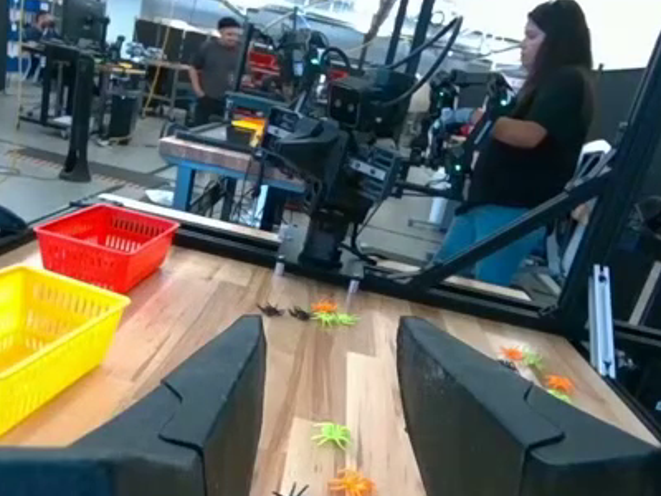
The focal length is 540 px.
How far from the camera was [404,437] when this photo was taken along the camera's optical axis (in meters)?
0.45

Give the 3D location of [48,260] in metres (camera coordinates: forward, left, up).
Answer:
(0.548, 0.301, -0.013)

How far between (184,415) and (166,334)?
0.48 meters

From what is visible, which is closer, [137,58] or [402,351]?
[402,351]

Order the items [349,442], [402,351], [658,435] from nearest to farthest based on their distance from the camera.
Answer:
[402,351], [349,442], [658,435]

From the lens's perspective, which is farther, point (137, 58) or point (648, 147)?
point (137, 58)

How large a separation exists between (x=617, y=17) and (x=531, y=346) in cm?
409.9

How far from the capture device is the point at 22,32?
4.63 meters

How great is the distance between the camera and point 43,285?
44.4 cm

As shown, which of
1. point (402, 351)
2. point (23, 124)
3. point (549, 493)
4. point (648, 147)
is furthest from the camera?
point (23, 124)

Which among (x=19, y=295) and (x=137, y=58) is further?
(x=137, y=58)

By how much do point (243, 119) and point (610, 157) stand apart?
6.020 ft

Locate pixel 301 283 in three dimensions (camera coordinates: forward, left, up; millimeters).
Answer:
(746, 42, -49)

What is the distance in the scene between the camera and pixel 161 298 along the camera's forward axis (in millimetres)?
589

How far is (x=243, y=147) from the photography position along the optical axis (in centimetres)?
189.2

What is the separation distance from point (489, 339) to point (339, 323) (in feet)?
0.68

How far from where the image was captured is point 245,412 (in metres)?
0.08

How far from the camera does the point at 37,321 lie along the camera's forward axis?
0.45 m

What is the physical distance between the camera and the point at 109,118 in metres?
4.77

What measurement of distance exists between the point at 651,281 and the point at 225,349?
3230 mm

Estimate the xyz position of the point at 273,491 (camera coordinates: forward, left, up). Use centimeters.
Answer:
(35.1, 3.8, -16.2)

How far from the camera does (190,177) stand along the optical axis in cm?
182.2

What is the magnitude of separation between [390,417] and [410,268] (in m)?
0.43
